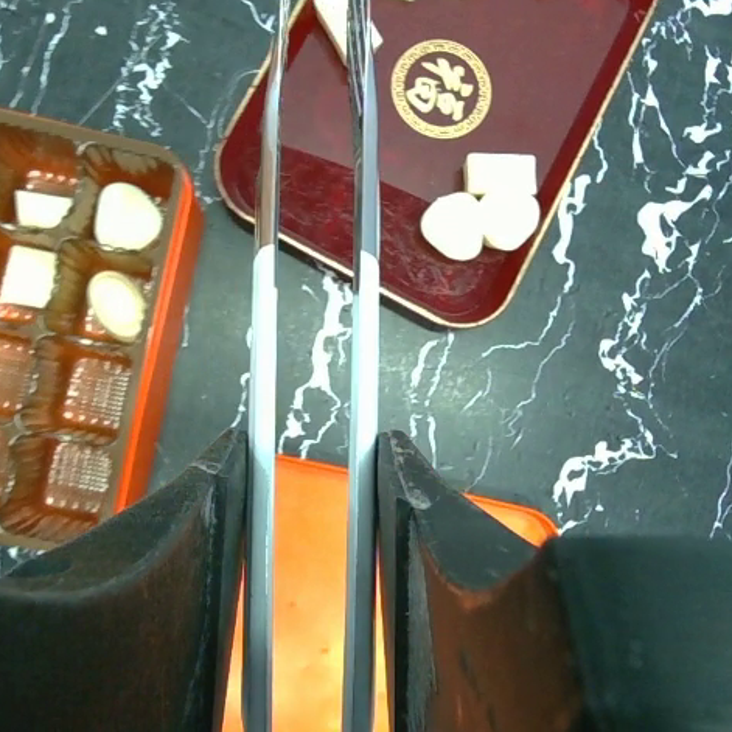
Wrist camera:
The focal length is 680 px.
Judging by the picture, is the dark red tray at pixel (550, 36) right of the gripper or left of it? Right.
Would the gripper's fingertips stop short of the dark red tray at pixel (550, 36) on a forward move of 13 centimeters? Yep.
